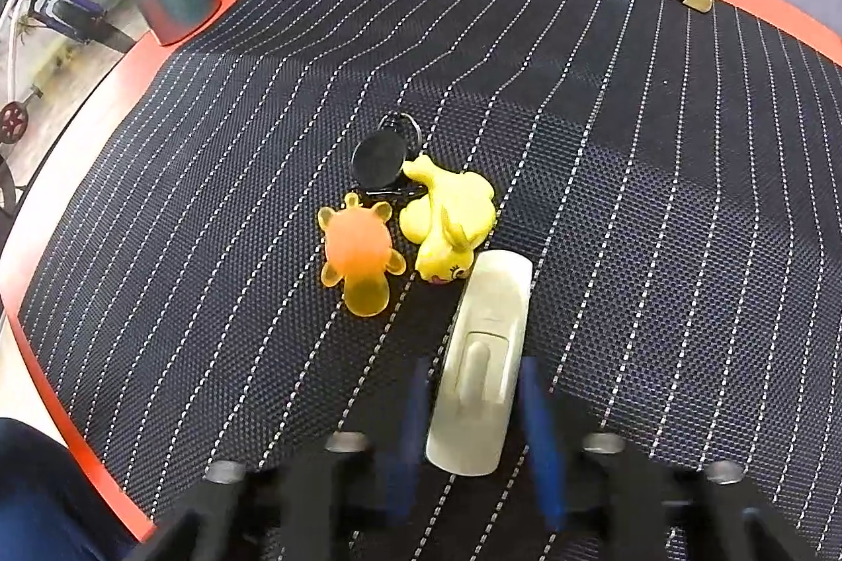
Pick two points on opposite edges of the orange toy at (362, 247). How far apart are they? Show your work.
True span: about 4.4 cm
Endpoints: (359, 196), (366, 317)
Apparent span = sqrt((366 - 359)^2 + (317 - 196)^2) = 121 px
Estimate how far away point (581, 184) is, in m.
0.150
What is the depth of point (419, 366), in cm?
11.2
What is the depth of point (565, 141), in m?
0.157
